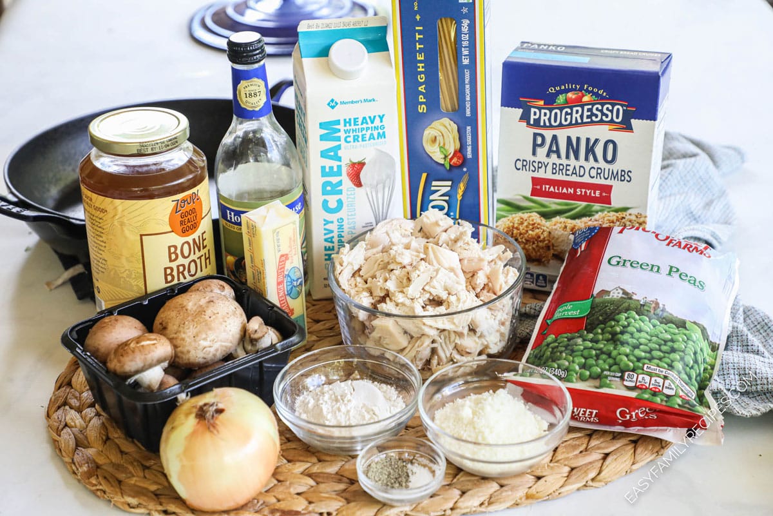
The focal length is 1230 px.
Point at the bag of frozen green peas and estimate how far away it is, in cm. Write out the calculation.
Pixel: (639, 331)
Endpoints: (621, 228), (656, 436)
Size in the image = √((656 - 621)² + (436 - 228)²) = 211 px
Physical size ≈ 16.0 cm
Distance from the camera = focal length · physical size / size in the image = 1230 · 16.0 / 211 = 93.3 cm
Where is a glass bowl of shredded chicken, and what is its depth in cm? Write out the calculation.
Pixel: (429, 290)
Endpoints: (329, 284), (521, 295)
Size in the image = √((521 - 329)² + (295 - 284)²) = 192 px
Physical size ≈ 14.8 cm
Distance from the camera = focal length · physical size / size in the image = 1230 · 14.8 / 192 = 94.8 cm
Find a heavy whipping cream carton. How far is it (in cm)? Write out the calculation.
Pixel: (344, 135)
Endpoints: (328, 297), (346, 19)
Size in the image = √((346 - 328)² + (297 - 19)²) = 279 px
Physical size ≈ 22.6 cm
Distance from the camera = focal length · physical size / size in the image = 1230 · 22.6 / 279 = 99.6 cm
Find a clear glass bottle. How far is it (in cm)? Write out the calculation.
Pixel: (252, 154)
Endpoints: (245, 282), (252, 33)
Size in the image = √((252 - 245)² + (282 - 33)²) = 249 px
Physical size ≈ 19.9 cm
Distance from the camera = focal length · physical size / size in the image = 1230 · 19.9 / 249 = 98.3 cm
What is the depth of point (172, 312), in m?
0.898
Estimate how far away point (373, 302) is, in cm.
94.5
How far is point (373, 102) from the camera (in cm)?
98.8
